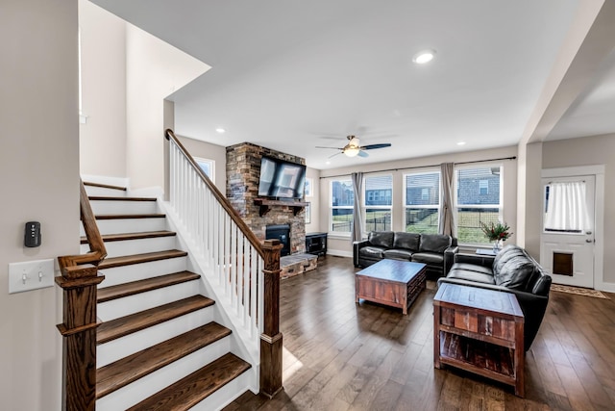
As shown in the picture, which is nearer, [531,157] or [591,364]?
[591,364]

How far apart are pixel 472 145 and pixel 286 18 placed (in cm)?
491

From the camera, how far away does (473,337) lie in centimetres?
209

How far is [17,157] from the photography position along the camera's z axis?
43.8 inches

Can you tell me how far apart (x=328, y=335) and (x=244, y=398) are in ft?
3.83

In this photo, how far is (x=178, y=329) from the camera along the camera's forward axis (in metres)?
1.96

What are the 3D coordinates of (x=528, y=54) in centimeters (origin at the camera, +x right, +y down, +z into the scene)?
(190, -130, 214)

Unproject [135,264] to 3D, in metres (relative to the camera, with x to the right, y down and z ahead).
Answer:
(-1.47, 0.50, 2.12)

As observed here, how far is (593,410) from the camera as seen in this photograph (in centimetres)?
177

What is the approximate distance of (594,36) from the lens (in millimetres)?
1566

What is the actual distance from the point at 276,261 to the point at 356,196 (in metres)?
5.35

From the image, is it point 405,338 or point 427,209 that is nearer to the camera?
point 405,338

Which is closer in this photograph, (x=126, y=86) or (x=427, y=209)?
(x=126, y=86)

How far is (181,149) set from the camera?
8.96ft

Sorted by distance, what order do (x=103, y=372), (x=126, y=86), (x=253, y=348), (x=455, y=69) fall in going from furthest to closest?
(x=126, y=86) → (x=455, y=69) → (x=253, y=348) → (x=103, y=372)

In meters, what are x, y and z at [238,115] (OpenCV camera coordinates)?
(-0.99, -1.29, 3.60)

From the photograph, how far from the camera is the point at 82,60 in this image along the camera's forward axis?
126 inches

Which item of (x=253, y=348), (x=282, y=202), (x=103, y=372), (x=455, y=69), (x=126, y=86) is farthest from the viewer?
(x=282, y=202)

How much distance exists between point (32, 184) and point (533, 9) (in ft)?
10.0

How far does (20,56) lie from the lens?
3.72ft

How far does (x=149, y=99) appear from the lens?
3.18 meters

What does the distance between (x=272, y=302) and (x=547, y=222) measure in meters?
5.64

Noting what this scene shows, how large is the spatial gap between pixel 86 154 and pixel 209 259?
2.49 m
